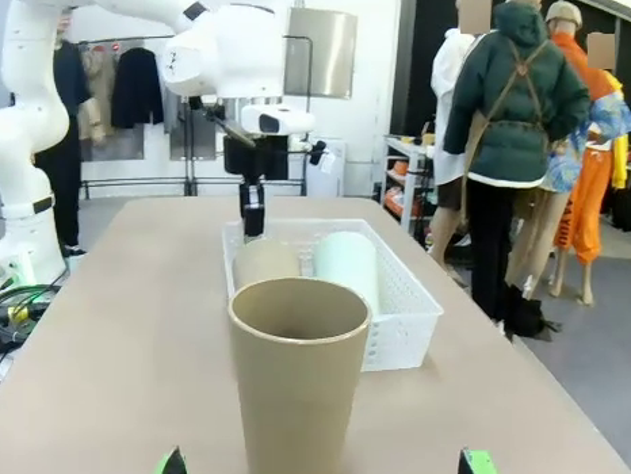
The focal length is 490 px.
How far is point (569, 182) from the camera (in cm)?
206.9
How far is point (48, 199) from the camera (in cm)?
87.1
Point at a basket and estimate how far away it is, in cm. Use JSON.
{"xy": [402, 331], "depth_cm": 48.3}
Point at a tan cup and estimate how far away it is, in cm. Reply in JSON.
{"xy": [294, 402], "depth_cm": 28.2}
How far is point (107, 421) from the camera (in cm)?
41.1
